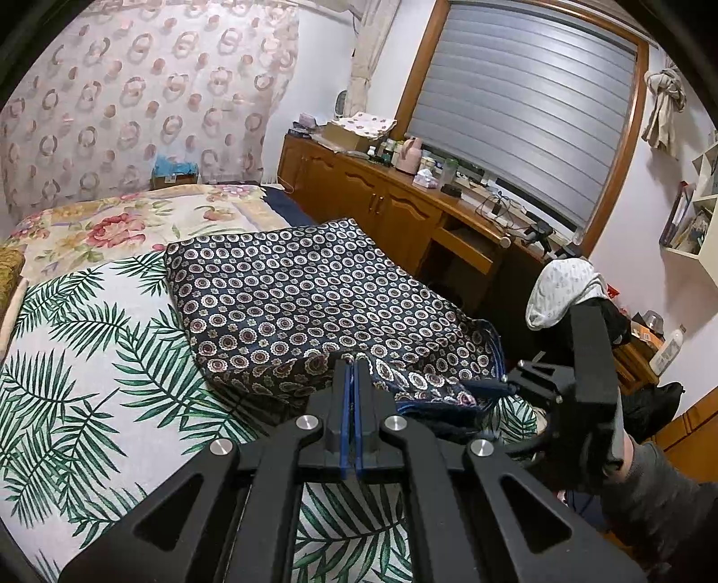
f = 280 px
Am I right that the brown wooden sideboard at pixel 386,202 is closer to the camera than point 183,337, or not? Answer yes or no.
no
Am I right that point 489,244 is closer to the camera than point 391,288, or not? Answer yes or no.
no
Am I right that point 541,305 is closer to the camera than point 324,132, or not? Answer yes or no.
yes
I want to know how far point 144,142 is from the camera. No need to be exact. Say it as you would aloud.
one hundred twenty-one centimetres
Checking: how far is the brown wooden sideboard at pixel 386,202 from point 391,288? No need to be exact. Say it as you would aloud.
one hundred twenty centimetres
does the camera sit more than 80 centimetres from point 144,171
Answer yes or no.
yes
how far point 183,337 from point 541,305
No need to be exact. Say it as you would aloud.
seventy-two centimetres
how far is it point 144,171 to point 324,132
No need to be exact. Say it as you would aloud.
one hundred twenty-nine centimetres
